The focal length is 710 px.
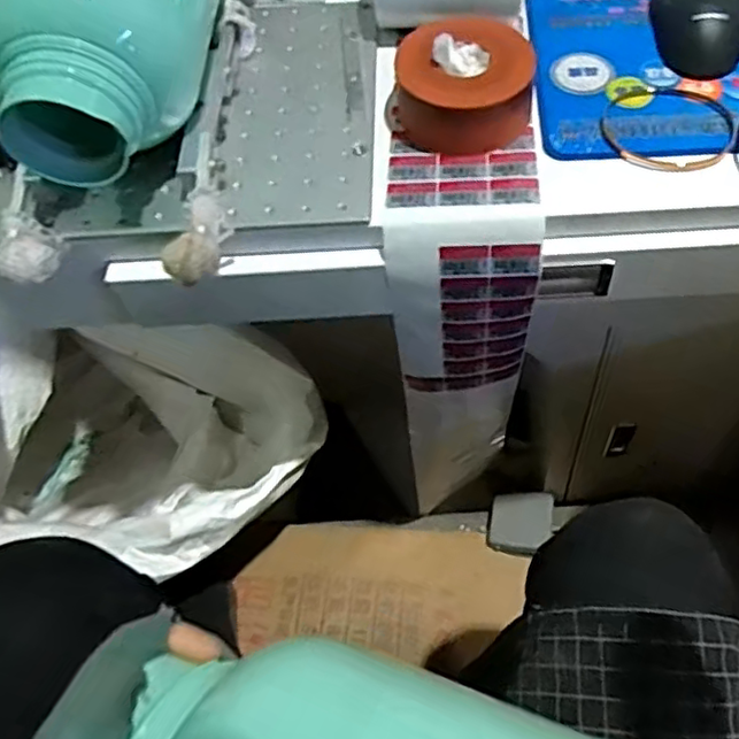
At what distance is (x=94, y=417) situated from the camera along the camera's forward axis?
1.179 m

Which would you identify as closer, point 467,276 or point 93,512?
point 467,276

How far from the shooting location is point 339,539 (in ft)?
3.000

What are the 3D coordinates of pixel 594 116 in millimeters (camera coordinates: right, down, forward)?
(167, -187, 498)

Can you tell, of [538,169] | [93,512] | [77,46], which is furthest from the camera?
[93,512]

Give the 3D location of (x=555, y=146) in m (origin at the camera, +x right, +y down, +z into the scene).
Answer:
(0.135, -0.161, 0.491)

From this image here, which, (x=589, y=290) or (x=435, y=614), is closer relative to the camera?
(x=589, y=290)

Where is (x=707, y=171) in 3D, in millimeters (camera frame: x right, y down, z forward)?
(234, -137, 459)

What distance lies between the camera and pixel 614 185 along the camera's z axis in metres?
0.468

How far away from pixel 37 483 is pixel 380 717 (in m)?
0.978

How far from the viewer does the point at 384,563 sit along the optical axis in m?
0.891

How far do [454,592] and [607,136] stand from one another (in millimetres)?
585

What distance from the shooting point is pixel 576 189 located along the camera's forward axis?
47.1 centimetres

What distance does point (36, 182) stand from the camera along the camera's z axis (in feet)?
1.596

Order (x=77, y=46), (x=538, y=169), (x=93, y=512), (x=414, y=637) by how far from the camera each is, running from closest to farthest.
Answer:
(x=77, y=46) < (x=538, y=169) < (x=414, y=637) < (x=93, y=512)

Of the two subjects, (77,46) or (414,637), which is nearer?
(77,46)

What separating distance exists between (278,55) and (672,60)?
0.311 m

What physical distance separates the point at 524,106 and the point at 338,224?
167 millimetres

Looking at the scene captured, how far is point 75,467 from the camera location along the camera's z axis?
44.70 inches

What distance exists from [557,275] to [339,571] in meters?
0.538

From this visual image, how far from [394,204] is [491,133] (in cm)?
9.6

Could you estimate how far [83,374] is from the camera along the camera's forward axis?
114.9 cm

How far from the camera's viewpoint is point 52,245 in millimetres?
497
